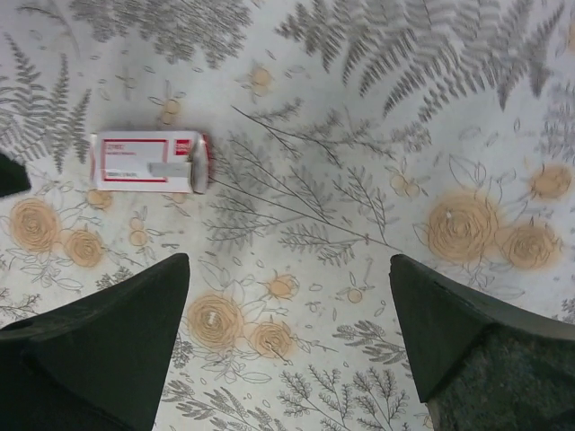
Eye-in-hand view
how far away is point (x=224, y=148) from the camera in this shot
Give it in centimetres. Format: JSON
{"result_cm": 22.4}
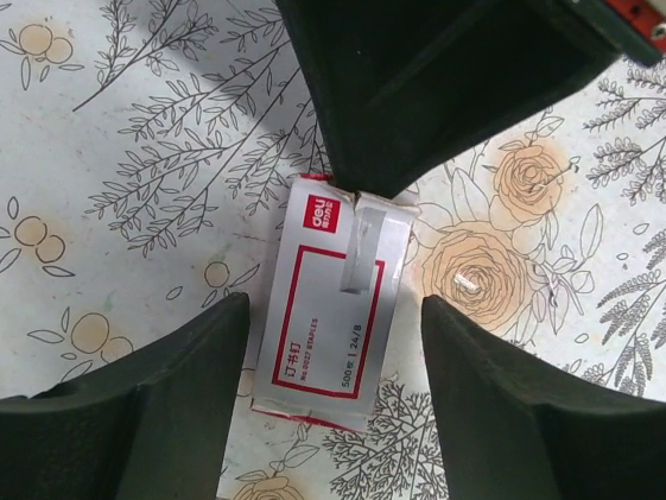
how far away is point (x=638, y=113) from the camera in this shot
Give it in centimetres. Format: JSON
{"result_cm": 17.0}
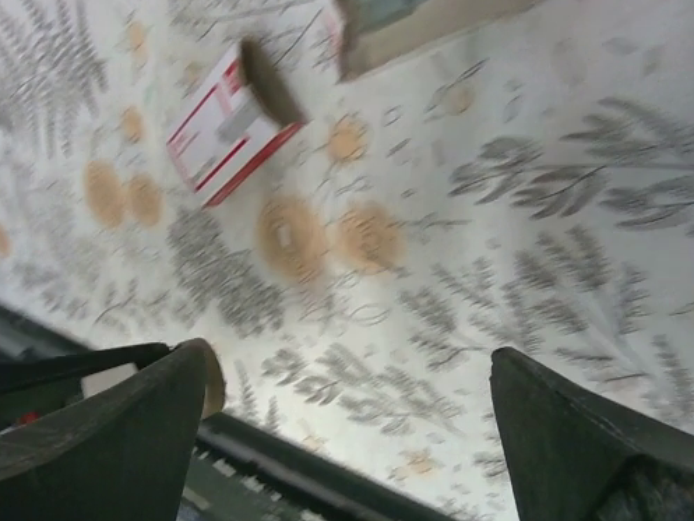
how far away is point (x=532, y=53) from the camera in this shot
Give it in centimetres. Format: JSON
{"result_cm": 16.1}
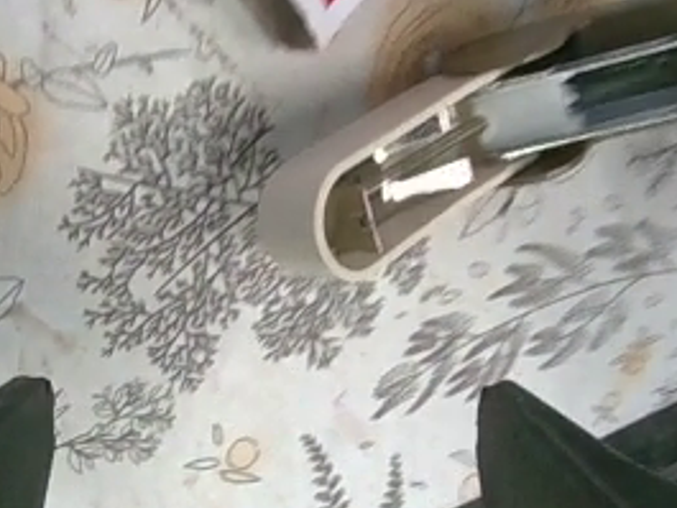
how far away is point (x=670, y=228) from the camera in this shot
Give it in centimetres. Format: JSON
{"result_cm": 27.9}
